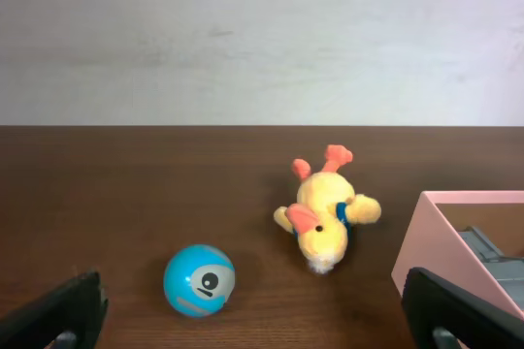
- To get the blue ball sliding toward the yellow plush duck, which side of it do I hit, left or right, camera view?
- left
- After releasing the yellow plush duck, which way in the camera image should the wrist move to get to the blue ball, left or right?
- left
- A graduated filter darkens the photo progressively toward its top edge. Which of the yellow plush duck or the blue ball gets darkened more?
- the yellow plush duck
